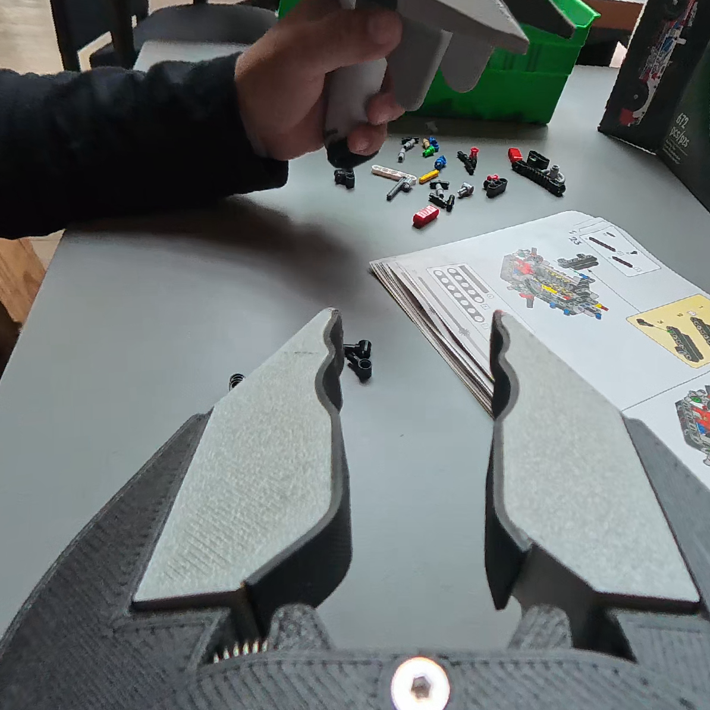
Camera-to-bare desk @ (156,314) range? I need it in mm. 283
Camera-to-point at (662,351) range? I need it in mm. 260
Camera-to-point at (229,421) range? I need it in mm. 95
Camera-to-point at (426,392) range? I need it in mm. 248
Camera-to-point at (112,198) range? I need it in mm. 332
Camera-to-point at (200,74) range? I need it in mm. 301
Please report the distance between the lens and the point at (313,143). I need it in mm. 326
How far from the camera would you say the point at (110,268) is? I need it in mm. 310
